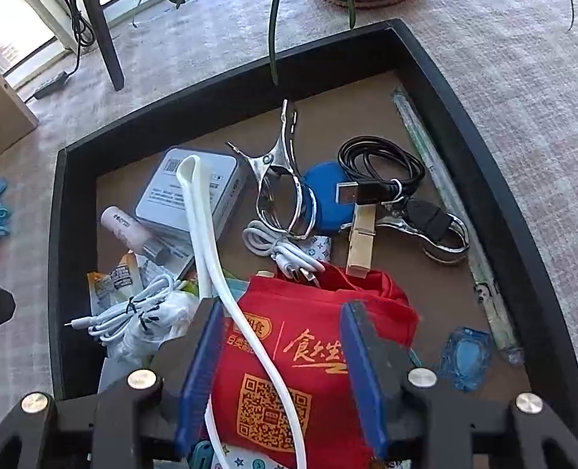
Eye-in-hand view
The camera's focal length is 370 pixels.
Give me the depth of pixel (573, 163). [meters]

0.223 m

How much further from the camera does pixel (83, 28) appear to be than pixel (63, 243)? [meters]

0.090 m

distance from camera to pixel (175, 412)? [meters]

0.072 m

Estimate the camera's range to pixel (291, 413). [meters]

0.157 m

Could you check which is nearer to the camera, pixel (116, 34) or pixel (380, 51)?

Pixel (380, 51)

